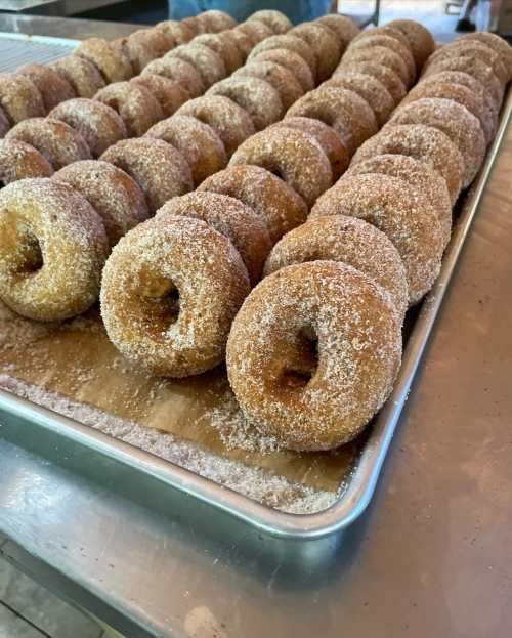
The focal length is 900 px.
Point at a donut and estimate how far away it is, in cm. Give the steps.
Pixel: (316, 366)
Opposite edges: (284, 443), (345, 265)
Span in pixels = sqrt((345 - 284)**2 + (443 - 265)**2) = 188 px
Real span ~ 8.3 cm
Distance = focal length * real span / span in pixels = 900 * 8.3 / 188 = 39.7 cm
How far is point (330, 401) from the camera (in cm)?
38.8
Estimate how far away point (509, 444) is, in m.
0.421
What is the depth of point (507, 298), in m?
0.509
